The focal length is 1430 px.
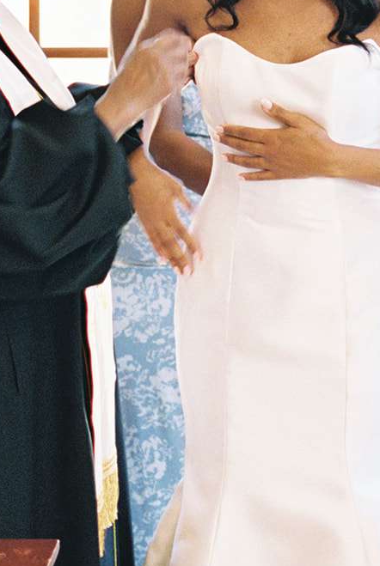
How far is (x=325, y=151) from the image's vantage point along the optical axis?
2.42 metres

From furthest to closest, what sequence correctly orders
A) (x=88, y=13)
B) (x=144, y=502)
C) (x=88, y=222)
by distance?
(x=88, y=13) → (x=144, y=502) → (x=88, y=222)

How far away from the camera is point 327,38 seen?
97.8 inches

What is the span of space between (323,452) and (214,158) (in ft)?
1.88

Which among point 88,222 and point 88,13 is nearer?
point 88,222

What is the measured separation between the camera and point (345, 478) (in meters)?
2.49

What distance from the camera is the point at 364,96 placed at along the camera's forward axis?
249 centimetres

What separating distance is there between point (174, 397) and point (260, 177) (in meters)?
1.06

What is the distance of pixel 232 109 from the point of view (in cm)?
252

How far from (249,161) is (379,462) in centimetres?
59

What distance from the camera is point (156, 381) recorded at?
3.40 metres

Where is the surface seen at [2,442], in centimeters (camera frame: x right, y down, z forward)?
(-32, 27, 246)

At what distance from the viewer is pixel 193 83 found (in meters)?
3.34

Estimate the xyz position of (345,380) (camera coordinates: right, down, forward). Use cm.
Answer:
(27, 17, 249)

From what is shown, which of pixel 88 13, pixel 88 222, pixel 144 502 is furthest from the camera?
pixel 88 13

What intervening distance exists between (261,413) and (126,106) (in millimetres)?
584

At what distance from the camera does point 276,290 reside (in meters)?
2.48

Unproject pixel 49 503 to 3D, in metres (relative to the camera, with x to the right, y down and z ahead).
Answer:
(-0.25, 0.39, 2.57)

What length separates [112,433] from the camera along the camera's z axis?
275 centimetres

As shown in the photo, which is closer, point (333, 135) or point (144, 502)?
point (333, 135)

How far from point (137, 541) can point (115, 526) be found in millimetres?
566

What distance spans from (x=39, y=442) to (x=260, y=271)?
0.49 m
